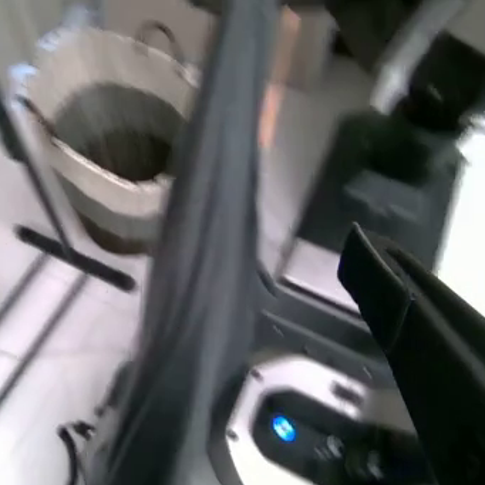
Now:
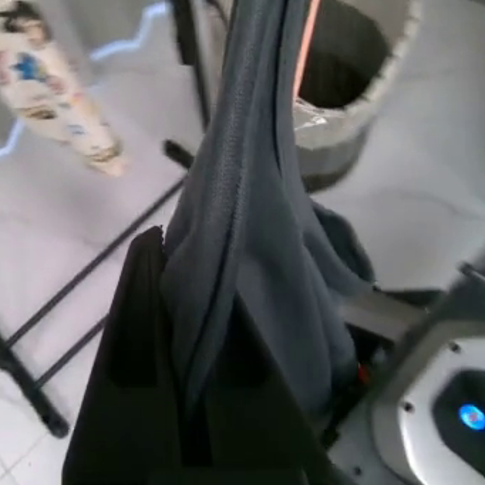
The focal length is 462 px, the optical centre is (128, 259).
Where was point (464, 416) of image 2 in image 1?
[276, 428]
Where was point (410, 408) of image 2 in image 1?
[235, 437]
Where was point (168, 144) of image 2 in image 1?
[21, 228]
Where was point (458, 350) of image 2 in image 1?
[259, 375]
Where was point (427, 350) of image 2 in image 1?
[239, 383]
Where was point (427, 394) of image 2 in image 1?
[245, 420]
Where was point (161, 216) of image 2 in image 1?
[25, 299]
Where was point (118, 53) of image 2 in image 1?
out of view
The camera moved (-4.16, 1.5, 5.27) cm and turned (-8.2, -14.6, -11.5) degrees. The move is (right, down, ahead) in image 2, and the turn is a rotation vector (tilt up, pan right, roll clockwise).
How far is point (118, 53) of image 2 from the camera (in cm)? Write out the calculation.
Same point in image 1: out of view, so can't triangulate
Depth by eye ≈ 148.8 cm
